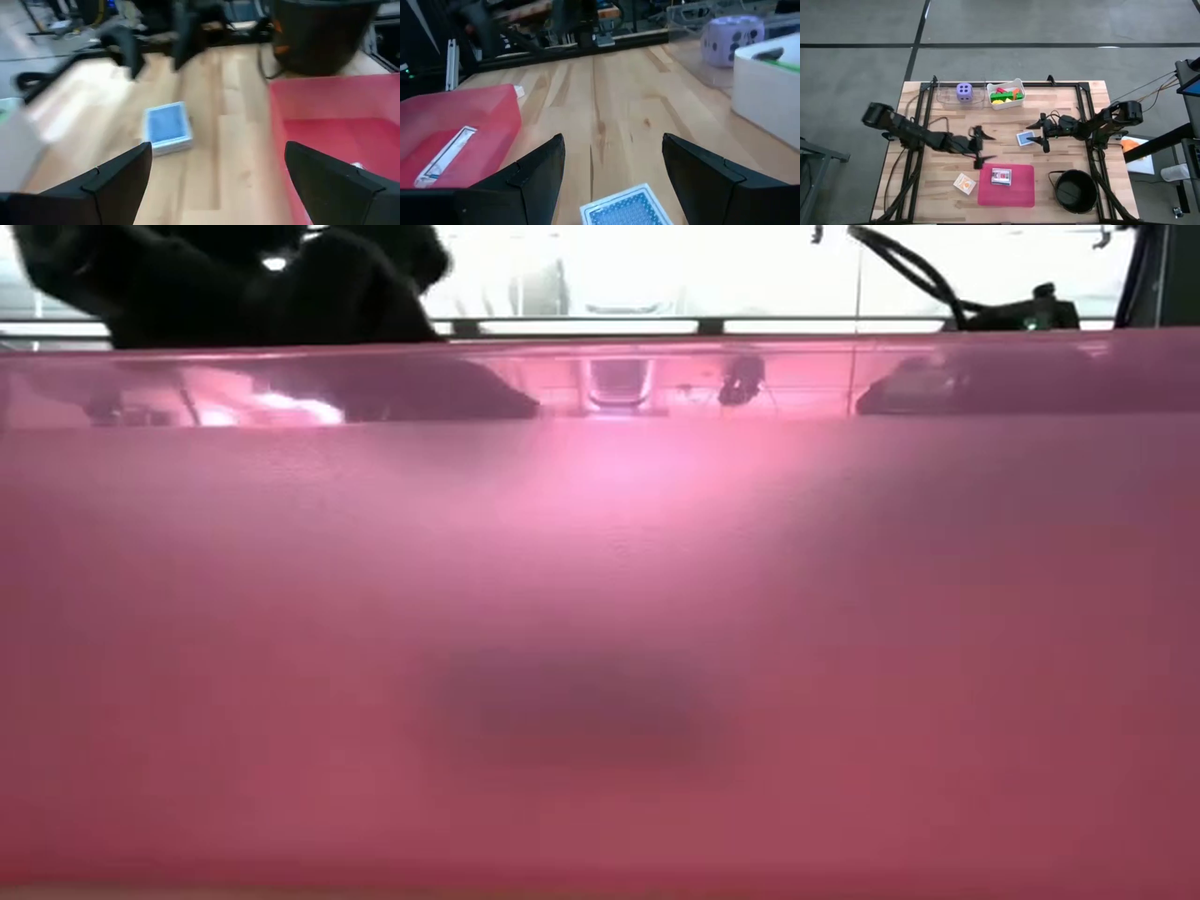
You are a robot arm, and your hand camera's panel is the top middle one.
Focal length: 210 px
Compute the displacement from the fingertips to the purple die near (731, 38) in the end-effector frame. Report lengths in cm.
right: 22.5 cm, up: 5.2 cm and forward: 29.0 cm

